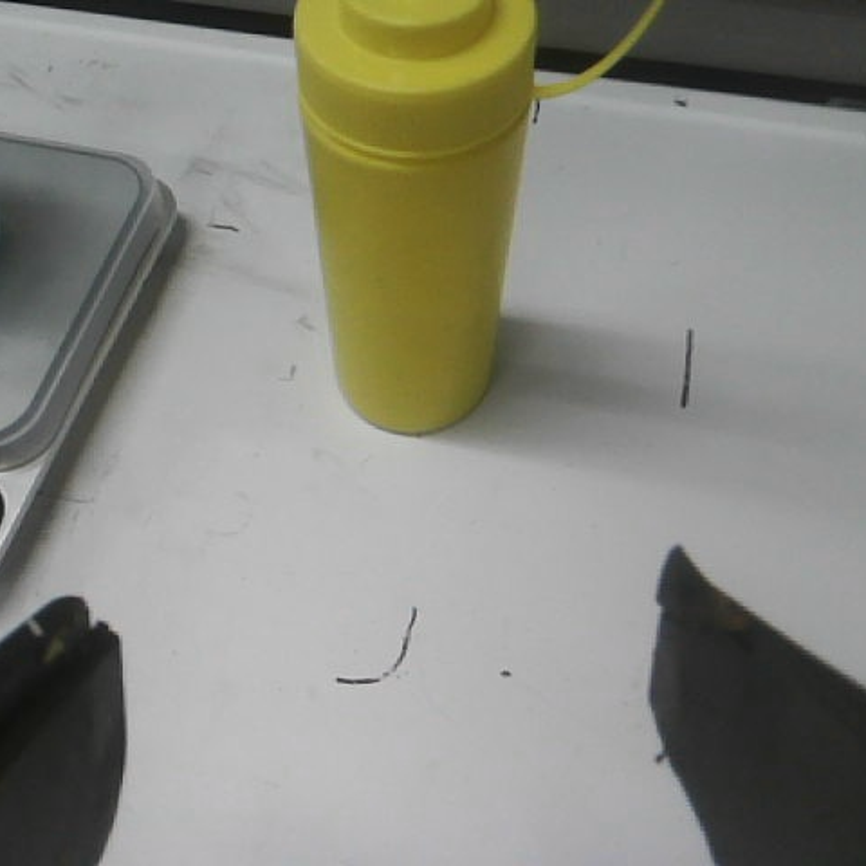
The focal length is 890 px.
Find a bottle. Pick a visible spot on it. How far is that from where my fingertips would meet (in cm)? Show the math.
Where the fingertips would meet: at (385, 655), depth ~ 11.7 cm
Bottle: at (414, 85), depth ~ 20.7 cm
Forward = object depth - fingertip depth = 20.7 - 11.7 = 9.0 cm
Right of the fingertips ~ 0.9 cm
Down from the fingertips ~ -10.8 cm
Total distance = sqrt(forward**2 + right**2 + down**2) = sqrt(9.0**2 + 0.9**2 + (-10.8)**2) = 14.1 cm
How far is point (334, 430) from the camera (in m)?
0.35
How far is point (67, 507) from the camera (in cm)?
33.4
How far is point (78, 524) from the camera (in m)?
0.33
